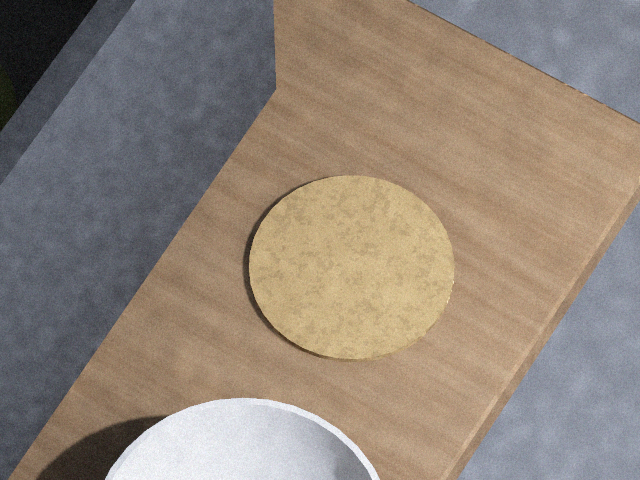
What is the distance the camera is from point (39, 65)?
124.7 cm

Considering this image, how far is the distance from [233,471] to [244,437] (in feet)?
0.058

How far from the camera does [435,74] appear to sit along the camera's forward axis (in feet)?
4.094

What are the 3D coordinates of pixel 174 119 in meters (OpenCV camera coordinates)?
(-0.065, -0.054, 1.123)

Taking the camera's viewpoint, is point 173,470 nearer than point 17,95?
Yes

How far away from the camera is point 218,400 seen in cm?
112.3

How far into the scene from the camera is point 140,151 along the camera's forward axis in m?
1.101

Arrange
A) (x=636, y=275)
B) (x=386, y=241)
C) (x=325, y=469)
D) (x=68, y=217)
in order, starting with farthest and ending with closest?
1. (x=636, y=275)
2. (x=386, y=241)
3. (x=325, y=469)
4. (x=68, y=217)

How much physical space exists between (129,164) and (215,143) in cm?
10.6

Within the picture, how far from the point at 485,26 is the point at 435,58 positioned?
901 mm

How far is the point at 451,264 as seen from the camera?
3.919ft

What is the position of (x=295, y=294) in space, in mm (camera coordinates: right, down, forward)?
(-12, 26, 1187)

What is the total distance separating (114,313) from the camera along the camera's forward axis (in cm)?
117.7

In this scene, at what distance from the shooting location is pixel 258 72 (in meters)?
1.204

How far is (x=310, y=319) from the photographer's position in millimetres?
1181

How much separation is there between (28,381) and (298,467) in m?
0.129

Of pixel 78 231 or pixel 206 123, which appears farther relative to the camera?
pixel 206 123
